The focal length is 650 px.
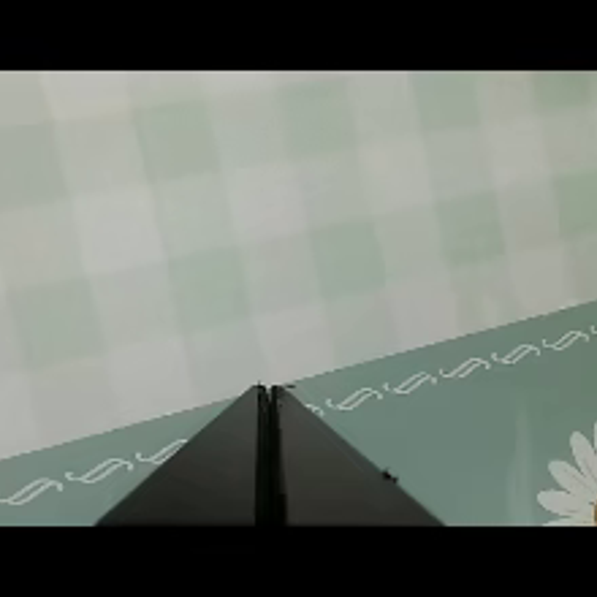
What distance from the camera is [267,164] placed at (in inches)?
13.94

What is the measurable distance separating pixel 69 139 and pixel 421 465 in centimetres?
26.1

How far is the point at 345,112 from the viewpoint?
367mm

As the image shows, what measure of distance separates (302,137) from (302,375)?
0.431ft

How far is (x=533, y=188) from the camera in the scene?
401 mm

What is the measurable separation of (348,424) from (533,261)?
5.97 inches

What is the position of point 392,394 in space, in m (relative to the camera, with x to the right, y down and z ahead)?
(0.053, 0.055, 0.372)

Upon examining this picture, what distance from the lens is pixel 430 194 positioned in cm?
38.1

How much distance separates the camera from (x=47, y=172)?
0.322 m

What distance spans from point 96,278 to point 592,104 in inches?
12.53

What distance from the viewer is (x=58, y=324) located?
322mm

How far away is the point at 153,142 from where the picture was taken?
337 millimetres

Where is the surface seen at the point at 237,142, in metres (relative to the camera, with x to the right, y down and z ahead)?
(-0.033, -0.084, 0.349)

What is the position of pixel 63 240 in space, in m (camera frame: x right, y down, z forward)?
(-0.117, -0.029, 0.323)

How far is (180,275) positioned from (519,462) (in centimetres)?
23.0

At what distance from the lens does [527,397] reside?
1.301ft

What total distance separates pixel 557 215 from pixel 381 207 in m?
0.117

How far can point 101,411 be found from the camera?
1.073 ft
